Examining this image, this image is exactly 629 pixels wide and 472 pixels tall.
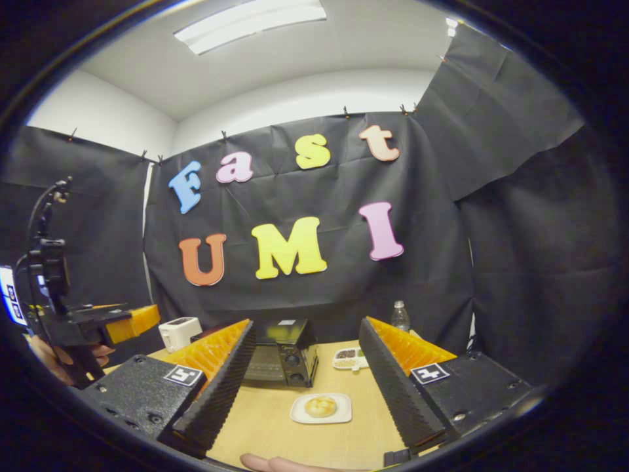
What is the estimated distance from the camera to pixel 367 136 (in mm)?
1075

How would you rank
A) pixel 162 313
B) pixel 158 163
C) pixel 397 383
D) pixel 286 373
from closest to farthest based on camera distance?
pixel 397 383
pixel 286 373
pixel 162 313
pixel 158 163

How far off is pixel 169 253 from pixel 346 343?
1.12 meters

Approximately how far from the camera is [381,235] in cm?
95.3

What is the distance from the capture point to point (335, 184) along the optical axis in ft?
3.44

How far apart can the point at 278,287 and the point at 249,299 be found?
0.17 meters

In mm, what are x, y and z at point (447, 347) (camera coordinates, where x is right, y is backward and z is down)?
(734, -798, 674)

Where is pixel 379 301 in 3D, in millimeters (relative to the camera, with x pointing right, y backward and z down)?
(309, -898, 344)

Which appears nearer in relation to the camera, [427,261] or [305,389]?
[305,389]

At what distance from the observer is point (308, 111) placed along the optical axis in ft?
4.34

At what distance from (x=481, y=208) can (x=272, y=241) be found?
3.433 feet

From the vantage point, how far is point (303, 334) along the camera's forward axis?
538 mm

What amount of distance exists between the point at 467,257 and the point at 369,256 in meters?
0.55

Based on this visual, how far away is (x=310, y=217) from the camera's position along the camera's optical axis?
3.364 feet

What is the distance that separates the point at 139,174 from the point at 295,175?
3.424 ft

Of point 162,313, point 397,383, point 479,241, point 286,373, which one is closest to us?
point 397,383

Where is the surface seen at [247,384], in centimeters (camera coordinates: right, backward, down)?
(-20.8, -47.2, 53.6)

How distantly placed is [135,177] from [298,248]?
3.834 ft

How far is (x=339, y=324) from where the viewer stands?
892 mm

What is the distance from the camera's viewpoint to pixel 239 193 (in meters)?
1.07

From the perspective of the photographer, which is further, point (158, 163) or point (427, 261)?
point (158, 163)

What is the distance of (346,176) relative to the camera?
1.04m

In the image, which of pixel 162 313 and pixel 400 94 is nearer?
pixel 162 313
